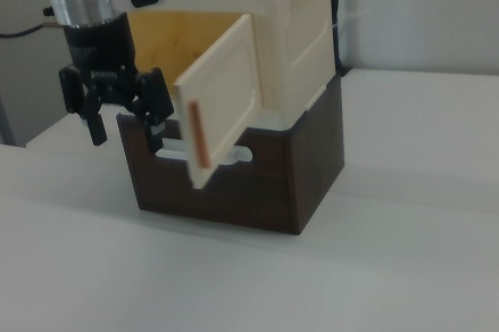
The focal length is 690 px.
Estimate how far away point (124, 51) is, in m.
0.799
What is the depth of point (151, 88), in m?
0.799
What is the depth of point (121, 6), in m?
0.766
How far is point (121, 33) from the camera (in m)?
0.790
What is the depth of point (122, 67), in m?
0.806
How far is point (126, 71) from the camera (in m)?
0.808
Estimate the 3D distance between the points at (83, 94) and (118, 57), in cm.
11.5
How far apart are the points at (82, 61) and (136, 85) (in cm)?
7.1
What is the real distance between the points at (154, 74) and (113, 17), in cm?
7.8
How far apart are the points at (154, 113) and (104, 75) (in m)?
0.077
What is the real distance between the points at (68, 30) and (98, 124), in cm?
13.6
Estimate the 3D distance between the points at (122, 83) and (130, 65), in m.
0.024
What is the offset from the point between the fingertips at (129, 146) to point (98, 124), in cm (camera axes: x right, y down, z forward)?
-4.1, -2.9, 1.0
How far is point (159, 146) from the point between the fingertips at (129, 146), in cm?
5.5
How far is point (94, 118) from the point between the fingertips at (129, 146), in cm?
5.7
